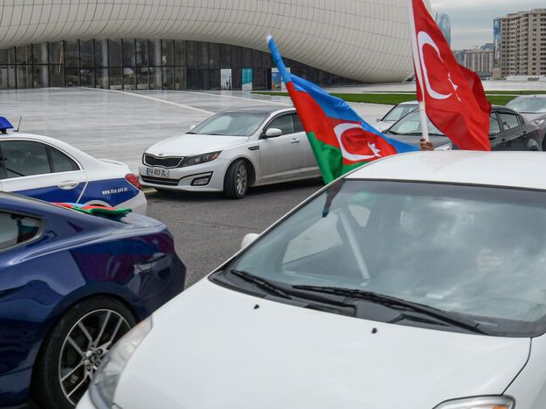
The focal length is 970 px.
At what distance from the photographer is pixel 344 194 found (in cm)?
431

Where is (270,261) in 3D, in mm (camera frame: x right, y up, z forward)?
(-10, -242, 4054)

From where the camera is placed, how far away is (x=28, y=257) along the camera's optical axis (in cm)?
502

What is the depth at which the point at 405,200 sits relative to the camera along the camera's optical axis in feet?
13.2

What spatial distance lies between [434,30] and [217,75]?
70.1m

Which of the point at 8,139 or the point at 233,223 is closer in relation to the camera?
the point at 8,139

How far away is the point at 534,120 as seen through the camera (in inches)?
872

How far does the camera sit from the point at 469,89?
8.60 meters

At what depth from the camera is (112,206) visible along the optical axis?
10.8 m

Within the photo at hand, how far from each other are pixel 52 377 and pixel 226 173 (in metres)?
10.8

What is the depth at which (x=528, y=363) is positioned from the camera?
114 inches

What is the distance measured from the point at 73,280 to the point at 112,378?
180 centimetres

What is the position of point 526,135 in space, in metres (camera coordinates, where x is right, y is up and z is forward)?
(5.31, 1.45, 20.21)

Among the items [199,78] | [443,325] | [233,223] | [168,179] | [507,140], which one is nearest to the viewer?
[443,325]

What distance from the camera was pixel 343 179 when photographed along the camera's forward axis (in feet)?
14.5

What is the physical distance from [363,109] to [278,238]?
39752 mm

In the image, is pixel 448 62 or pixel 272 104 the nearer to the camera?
pixel 448 62

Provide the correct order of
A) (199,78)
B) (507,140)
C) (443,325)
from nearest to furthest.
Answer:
(443,325) < (507,140) < (199,78)

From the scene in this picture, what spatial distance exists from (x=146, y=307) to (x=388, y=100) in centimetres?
4866

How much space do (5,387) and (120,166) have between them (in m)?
6.84

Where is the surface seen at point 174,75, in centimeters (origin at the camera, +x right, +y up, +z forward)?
(-742, 972, 7496)

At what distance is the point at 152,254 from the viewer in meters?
5.71
